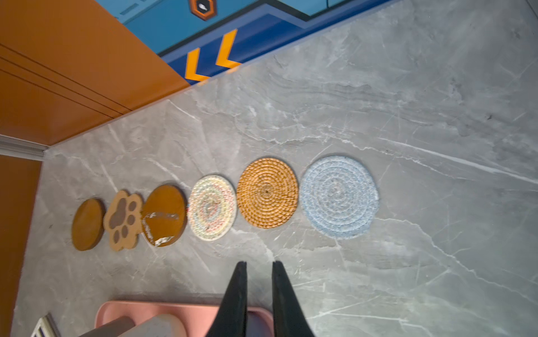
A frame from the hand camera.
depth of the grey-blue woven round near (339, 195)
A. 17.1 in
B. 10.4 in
B. 10.4 in
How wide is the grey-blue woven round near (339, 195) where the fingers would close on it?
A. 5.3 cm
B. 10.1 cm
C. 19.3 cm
B. 10.1 cm
